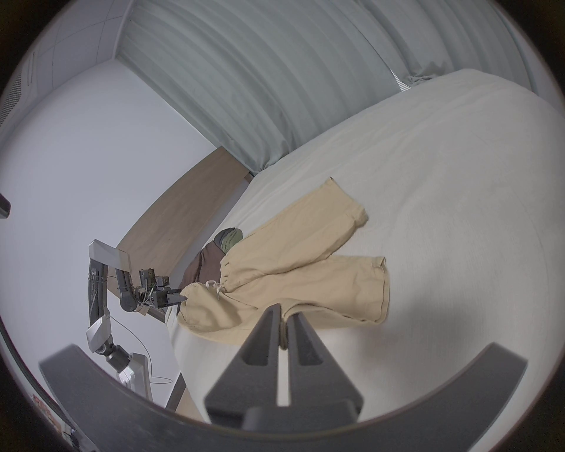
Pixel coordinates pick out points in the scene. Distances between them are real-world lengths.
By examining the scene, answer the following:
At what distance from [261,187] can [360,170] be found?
2.349ft

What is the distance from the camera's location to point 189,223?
101.6 cm

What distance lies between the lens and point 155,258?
0.809 metres

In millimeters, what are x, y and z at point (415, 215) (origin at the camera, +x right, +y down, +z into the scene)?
(204, -17, 187)

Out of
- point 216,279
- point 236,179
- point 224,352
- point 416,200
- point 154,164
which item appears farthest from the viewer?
point 236,179

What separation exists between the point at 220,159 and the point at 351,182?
1326 millimetres

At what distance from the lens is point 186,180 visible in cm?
106.9

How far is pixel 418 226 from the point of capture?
0.572 feet

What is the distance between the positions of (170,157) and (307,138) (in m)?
1.145

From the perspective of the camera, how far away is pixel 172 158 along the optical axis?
3.450 feet

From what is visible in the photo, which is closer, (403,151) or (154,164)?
(403,151)

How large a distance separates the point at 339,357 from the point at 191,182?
4.399ft

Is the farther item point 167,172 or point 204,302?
point 167,172

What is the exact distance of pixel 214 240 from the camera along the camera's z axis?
70.8 cm

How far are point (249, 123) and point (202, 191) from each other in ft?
2.262

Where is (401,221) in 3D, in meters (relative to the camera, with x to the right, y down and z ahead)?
(0.186, -0.008, 0.200)

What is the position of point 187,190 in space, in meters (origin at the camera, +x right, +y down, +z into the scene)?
(-0.735, -0.284, 1.062)

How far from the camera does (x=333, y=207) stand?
0.335 meters

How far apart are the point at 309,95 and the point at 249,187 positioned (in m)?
0.872

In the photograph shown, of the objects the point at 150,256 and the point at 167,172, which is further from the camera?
the point at 167,172

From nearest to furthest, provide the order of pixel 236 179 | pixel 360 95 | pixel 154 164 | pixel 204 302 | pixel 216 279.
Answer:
pixel 204 302
pixel 216 279
pixel 360 95
pixel 154 164
pixel 236 179

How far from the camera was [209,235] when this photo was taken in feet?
3.654

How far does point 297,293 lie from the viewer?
9.53 inches
